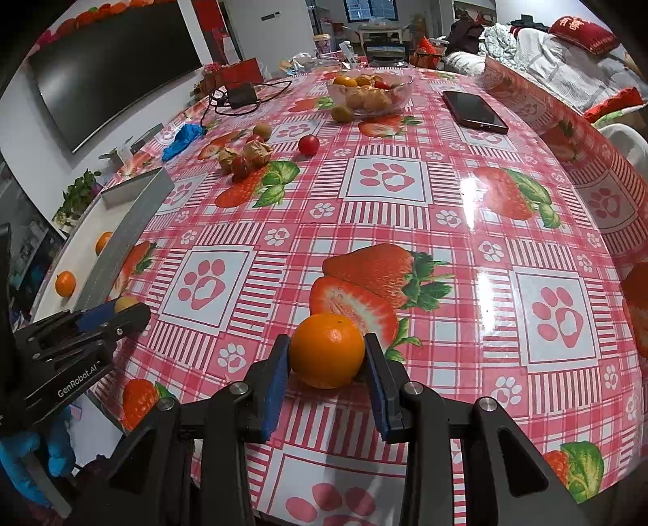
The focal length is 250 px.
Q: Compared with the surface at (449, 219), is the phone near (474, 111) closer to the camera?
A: Nope.
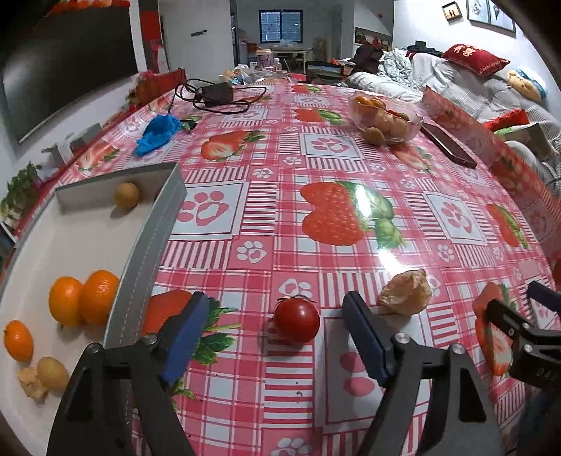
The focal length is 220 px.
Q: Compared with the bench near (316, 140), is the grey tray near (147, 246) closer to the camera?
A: Yep.
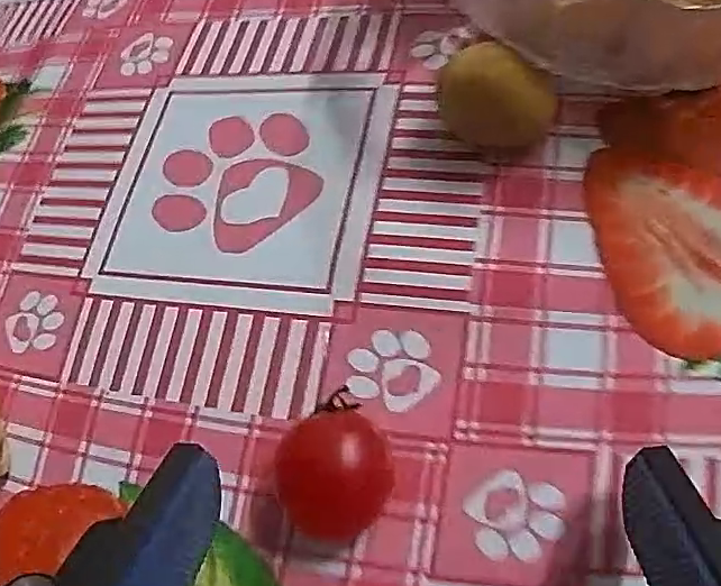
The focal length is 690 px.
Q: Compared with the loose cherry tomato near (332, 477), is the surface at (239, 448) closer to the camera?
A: Nope.
